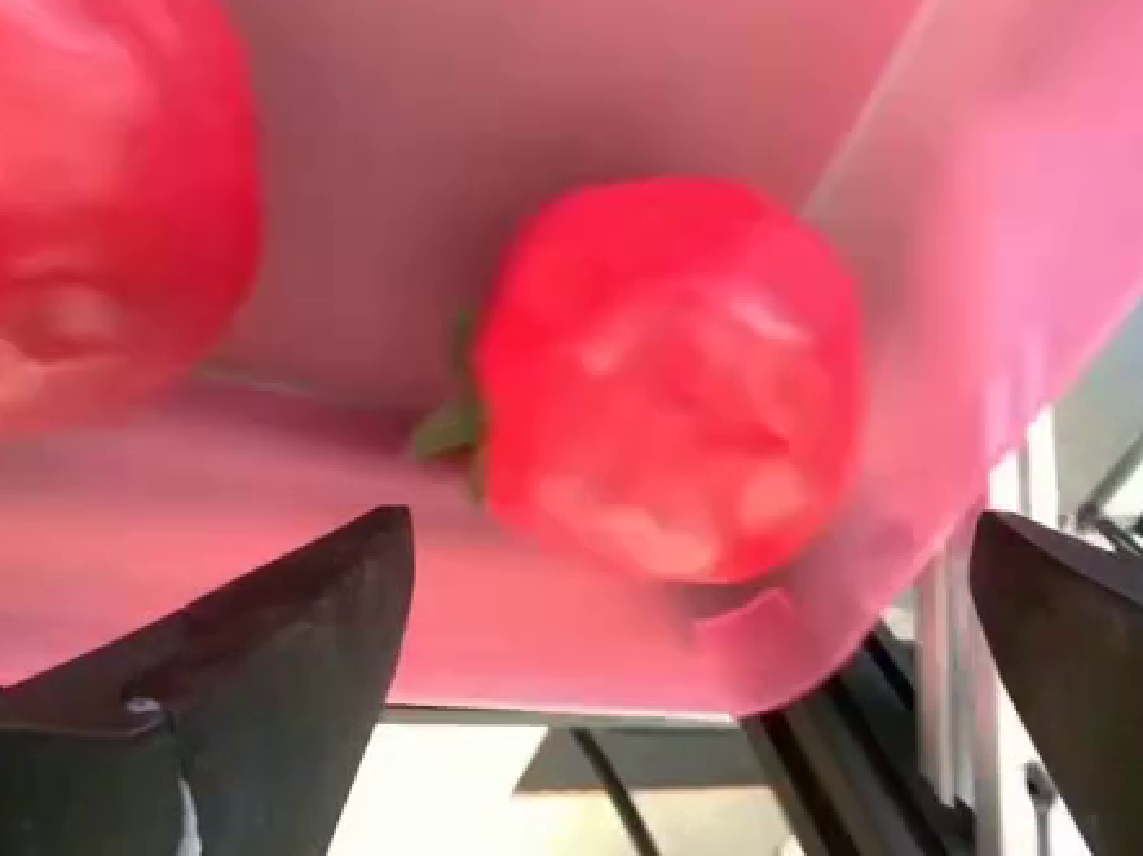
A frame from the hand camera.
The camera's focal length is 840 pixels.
the red strawberry-like toy at (665, 378) measured width = 6.4 centimeters
distance camera to the red strawberry-like toy at (665, 378) = 12.6 centimeters
